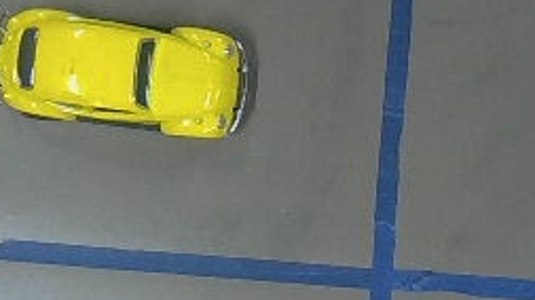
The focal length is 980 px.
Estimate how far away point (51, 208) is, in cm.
45.7
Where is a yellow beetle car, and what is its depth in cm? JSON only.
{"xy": [62, 64], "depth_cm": 42.0}
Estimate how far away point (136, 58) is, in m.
0.42
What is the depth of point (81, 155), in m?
0.45
